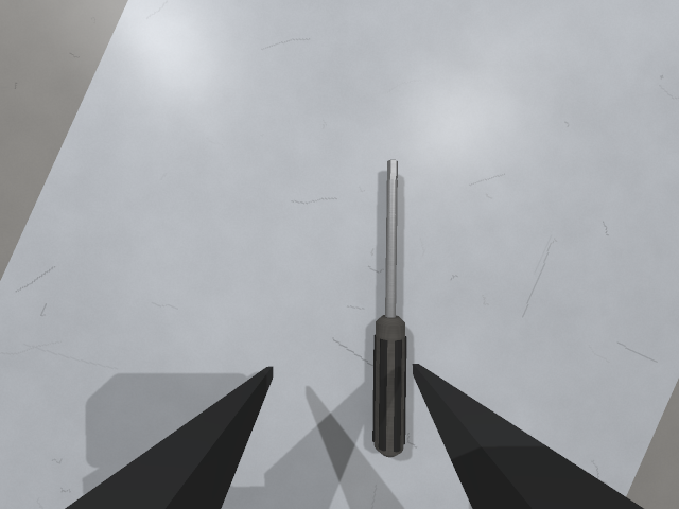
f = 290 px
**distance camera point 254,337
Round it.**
15 centimetres

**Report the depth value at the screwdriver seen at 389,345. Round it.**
14 centimetres

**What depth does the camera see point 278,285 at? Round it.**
15 centimetres

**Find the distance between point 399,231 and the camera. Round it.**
15 centimetres

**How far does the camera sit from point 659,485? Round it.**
16 centimetres

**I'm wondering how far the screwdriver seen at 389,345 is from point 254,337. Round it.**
7 centimetres

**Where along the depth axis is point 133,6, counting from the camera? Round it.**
15 centimetres

